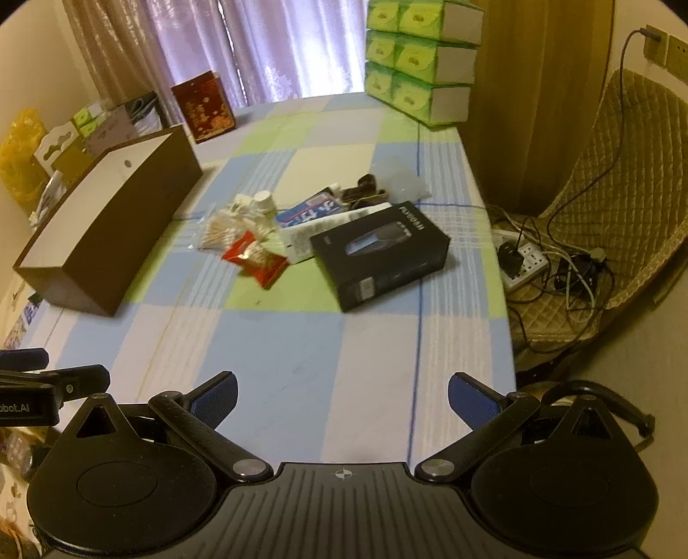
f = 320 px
Q: I want to know how far point (492, 303) is from the camera. Tell me briefly.
A: Looks like 311 mm.
Q: Determine whether point (586, 282) is positioned at a distance of less than 300 mm from the camera.
A: no
Q: how much behind point (455, 32) is point (311, 134)
Tell me briefly.
A: By about 206 mm.
